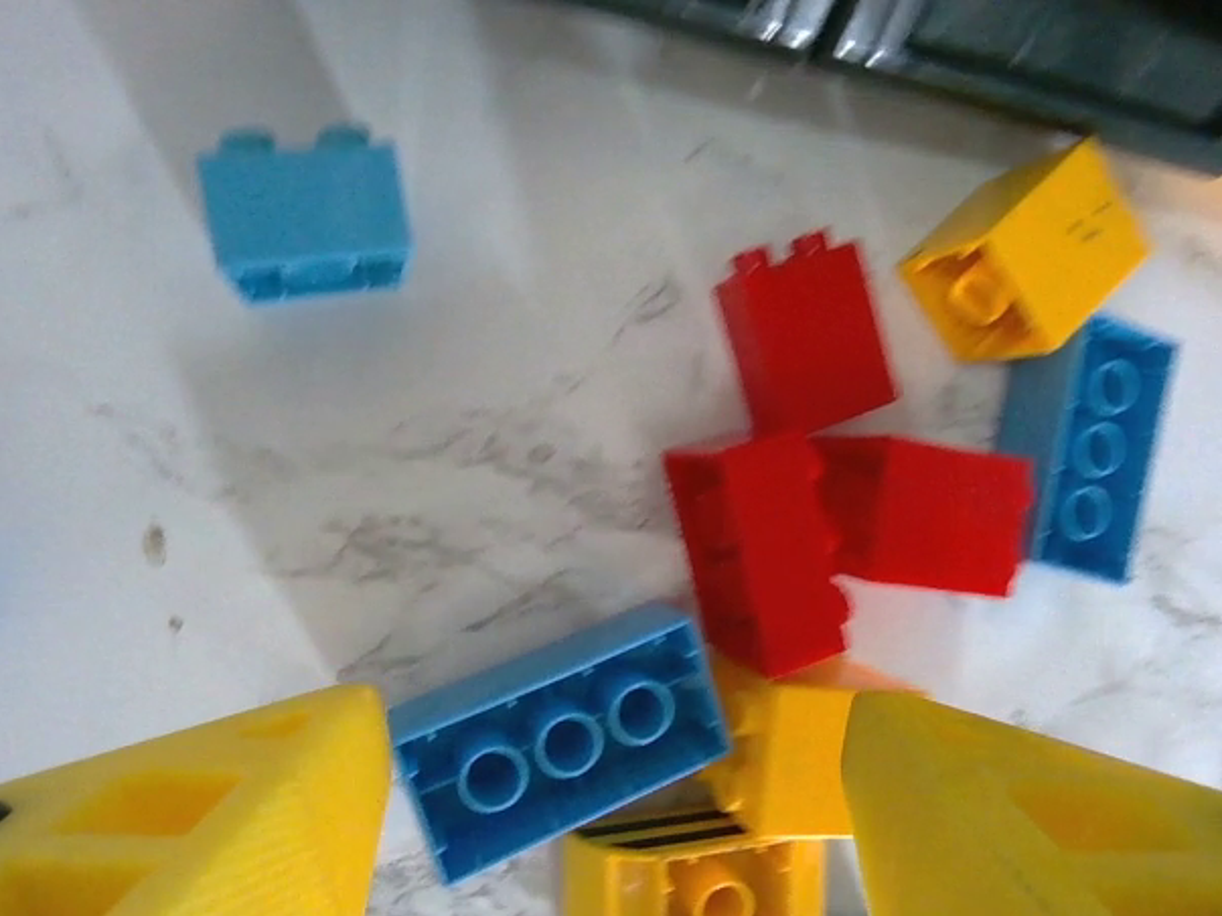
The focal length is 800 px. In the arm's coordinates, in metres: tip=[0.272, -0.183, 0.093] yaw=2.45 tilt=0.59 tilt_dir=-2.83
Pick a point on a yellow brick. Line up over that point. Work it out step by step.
Yellow brick: pixel (704, 892)
Going straight down, the gripper lands at: (492, 607)
Gap right in the image ≈ 0.041 m
Gap up in the image ≈ -0.060 m
Image right, in the arm's axes = (cos(yaw), sin(yaw)) = (cos(2.45), sin(2.45)) = (-0.770, 0.638)
Image up, in the arm's axes = (-sin(yaw), cos(yaw)) = (-0.638, -0.770)
Move = gap right × image right + gap up × image up = 0.041 × (-0.770, 0.638) + (-0.060) × (-0.638, -0.770) = (0.007, 0.072) m
Goal = tip + move = (0.272, -0.183) + (0.007, 0.072) = (0.279, -0.111) m
Distance to move = √(0.007² + 0.072²) = 0.072 m
Lined up before the move (within 0.02 m)? 0.072 ≥ 0.02, so no
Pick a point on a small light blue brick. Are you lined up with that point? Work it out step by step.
Small light blue brick: pixel (302, 209)
Going straight down, the gripper lands at: (492, 607)
Gap right in the image ≈ -0.037 m
Gap up in the image ≈ 0.073 m
Image right, in the arm's axes = (cos(yaw), sin(yaw)) = (cos(2.45), sin(2.45)) = (-0.770, 0.638)
Image up, in the arm's axes = (-sin(yaw), cos(yaw)) = (-0.638, -0.770)
Move = gap right × image right + gap up × image up = -0.037 × (-0.770, 0.638) + 0.073 × (-0.638, -0.770) = (-0.018, -0.080) m
Goal = tip + move = (0.272, -0.183) + (-0.018, -0.080) = (0.254, -0.263) m
Distance to move = √((-0.018)² + (-0.080)²) = 0.082 m
Lined up (within 0.02 m)? 0.082 ≥ 0.02, so no
